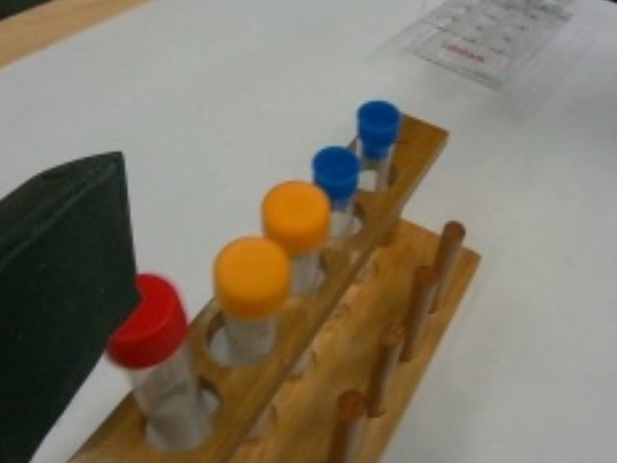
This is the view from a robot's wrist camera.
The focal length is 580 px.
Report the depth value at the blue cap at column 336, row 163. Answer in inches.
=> The blue cap at column 336, row 163 sits about 7.7 in away.
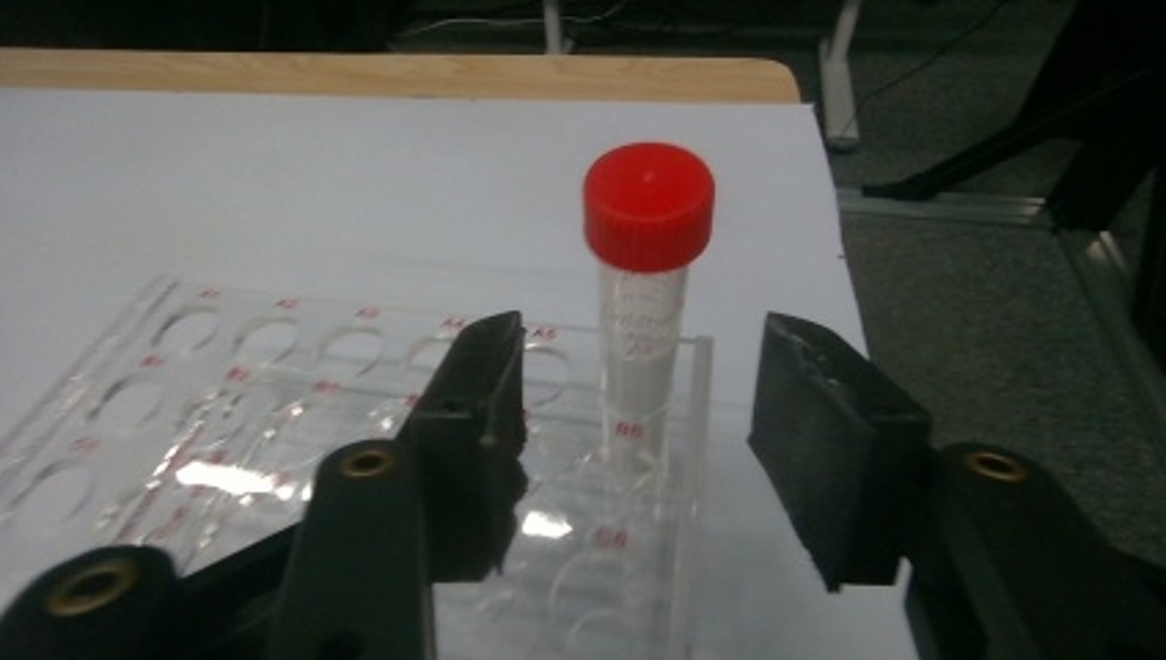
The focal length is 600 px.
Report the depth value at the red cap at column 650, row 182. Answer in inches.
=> The red cap at column 650, row 182 sits about 3.7 in away.
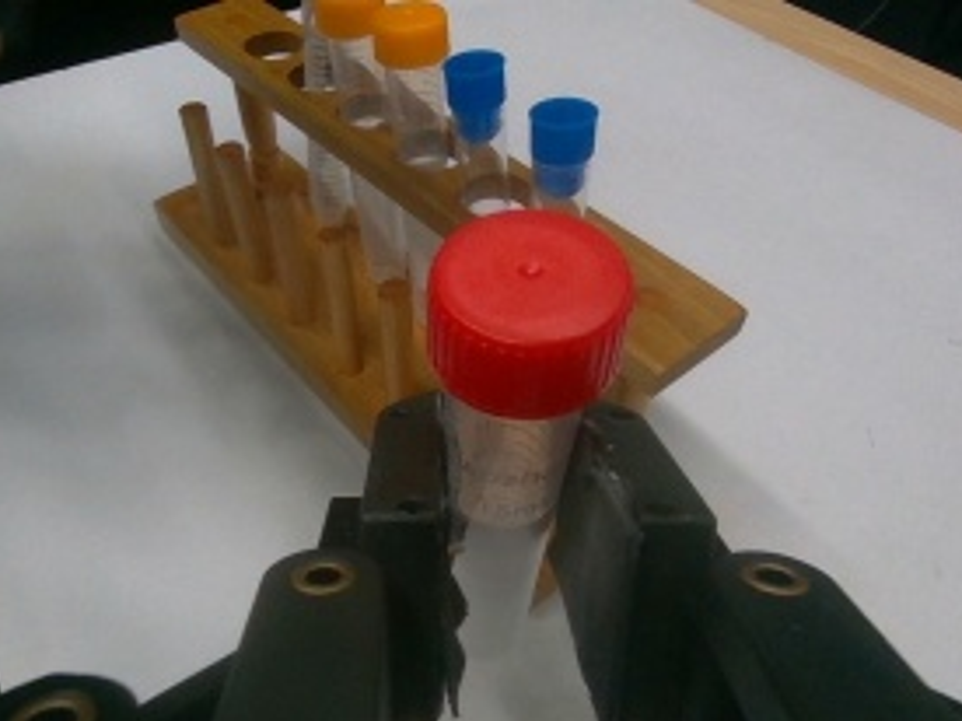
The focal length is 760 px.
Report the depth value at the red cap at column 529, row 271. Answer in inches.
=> The red cap at column 529, row 271 sits about 2.5 in away.
